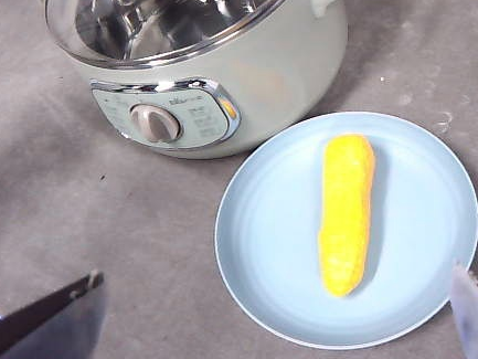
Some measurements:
[request] so is the corn at pixel (x=347, y=213) left of the tool tip or what
True or false?
[reply] false
[request] Quick check: fingertips to the steamer at pixel (x=275, y=59), along the approach axis, how far (millimeters)?
[reply] roughly 277 millimeters
[request] which direction should the robot hand go, and how much, to face the steamer at pixel (x=275, y=59) straight on
Measure in millimeters.
[reply] left: 6 millimeters; up: 28 millimeters
[request] For the next grasp on the plate at pixel (x=418, y=213), shift left or shift right?
[reply] right
[request] Is the plate at pixel (x=418, y=213) beyond where the jaws end up after a 200 millimeters advance along their pointing direction? True or false?
[reply] true
[request] How far must the jaws travel forward to reach the level of the corn at pixel (x=347, y=213) (millimeters)?
[reply] roughly 220 millimeters
